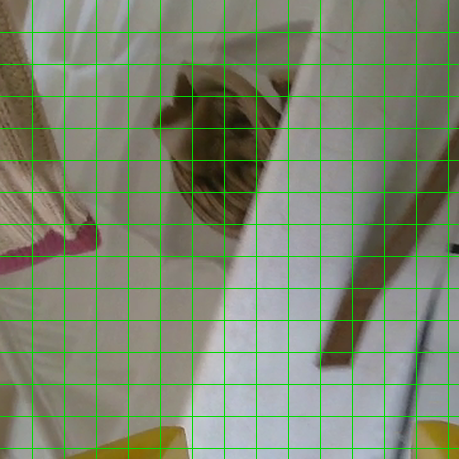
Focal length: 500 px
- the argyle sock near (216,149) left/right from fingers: 2.7 cm left
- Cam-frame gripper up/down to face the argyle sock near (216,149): up
